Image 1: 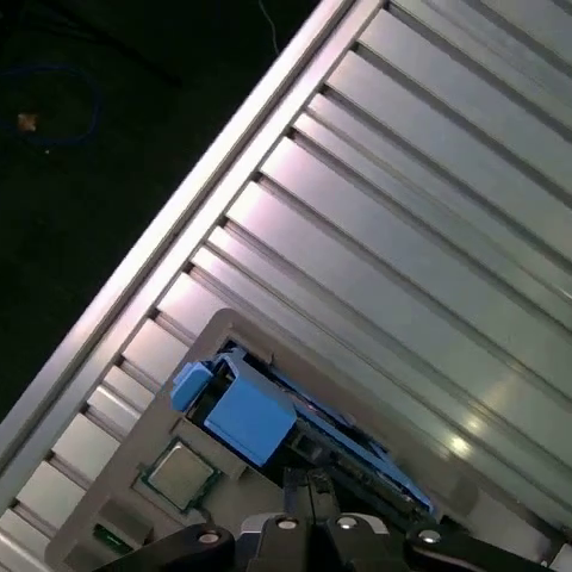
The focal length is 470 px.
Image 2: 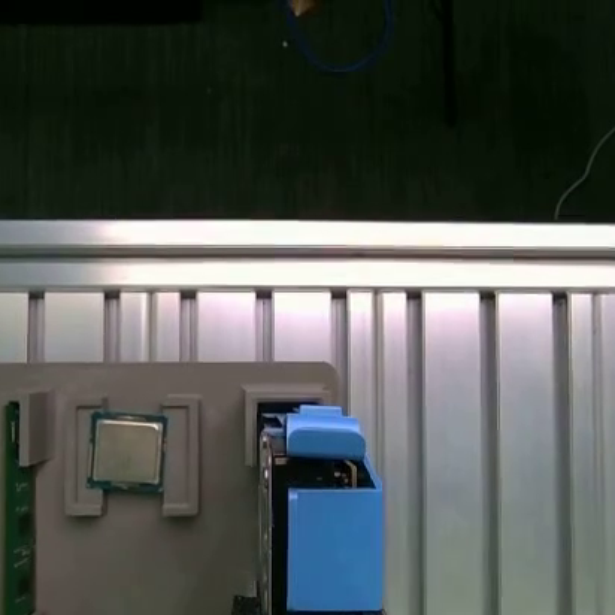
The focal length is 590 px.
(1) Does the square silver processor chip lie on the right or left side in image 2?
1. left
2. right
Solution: 1
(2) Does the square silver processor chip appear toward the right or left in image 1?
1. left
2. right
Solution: 1
